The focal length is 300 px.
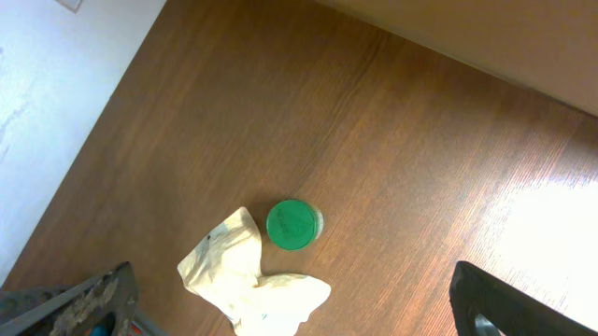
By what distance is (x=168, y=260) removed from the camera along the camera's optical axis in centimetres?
51.7

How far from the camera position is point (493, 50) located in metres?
0.398

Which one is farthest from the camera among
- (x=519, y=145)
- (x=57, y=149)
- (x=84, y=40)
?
(x=57, y=149)

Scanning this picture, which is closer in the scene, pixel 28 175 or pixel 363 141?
pixel 363 141

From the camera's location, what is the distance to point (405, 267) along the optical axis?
437mm

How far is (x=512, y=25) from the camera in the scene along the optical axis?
34.3 cm

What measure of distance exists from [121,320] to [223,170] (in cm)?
43.8

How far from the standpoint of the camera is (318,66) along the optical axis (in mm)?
503

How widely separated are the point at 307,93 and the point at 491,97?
0.275 meters

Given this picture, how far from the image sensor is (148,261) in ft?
1.722

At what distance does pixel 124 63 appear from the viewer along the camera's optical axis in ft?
1.894

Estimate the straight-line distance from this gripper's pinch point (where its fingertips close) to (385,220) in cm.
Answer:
38.2

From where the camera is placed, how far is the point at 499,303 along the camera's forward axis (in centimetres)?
7.2

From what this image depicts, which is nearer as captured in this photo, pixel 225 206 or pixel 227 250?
pixel 227 250

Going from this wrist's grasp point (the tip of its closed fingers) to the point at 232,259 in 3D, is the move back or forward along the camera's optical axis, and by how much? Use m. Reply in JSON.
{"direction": "forward", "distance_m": 0.356}

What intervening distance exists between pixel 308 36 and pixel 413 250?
0.381 meters

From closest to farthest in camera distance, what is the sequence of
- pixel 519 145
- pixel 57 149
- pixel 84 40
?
pixel 519 145
pixel 84 40
pixel 57 149

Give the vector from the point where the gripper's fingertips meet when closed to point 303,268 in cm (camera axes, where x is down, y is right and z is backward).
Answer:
(12.2, 1.1, -37.2)

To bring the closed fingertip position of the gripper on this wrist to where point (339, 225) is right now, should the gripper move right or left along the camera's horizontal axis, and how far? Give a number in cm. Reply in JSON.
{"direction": "right", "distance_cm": 6.6}

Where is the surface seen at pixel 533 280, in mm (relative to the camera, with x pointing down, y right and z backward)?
(152, 318, -401)

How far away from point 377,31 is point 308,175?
0.854 ft

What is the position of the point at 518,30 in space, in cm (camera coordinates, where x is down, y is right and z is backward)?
(-15.7, 25.5, -34.5)

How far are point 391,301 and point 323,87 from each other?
1.124ft

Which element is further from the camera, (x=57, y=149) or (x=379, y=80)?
(x=57, y=149)

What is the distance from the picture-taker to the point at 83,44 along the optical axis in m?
0.495

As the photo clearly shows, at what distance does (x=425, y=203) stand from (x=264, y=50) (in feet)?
1.197

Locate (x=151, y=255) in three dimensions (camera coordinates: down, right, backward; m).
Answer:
(0.154, -0.251, -0.525)
